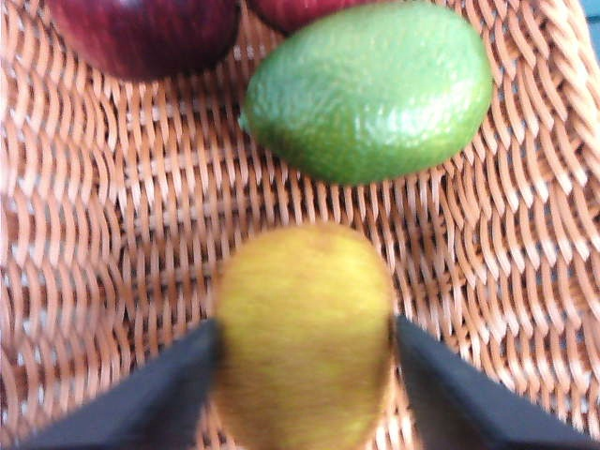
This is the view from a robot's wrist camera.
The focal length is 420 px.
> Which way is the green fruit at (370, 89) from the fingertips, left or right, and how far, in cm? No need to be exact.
right by 2
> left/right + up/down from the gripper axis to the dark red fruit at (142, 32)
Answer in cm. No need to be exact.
left by 5, up by 8
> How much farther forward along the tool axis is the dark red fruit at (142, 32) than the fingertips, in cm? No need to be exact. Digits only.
4
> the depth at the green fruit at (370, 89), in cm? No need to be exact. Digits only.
13
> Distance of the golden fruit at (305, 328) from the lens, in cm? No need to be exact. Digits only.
12
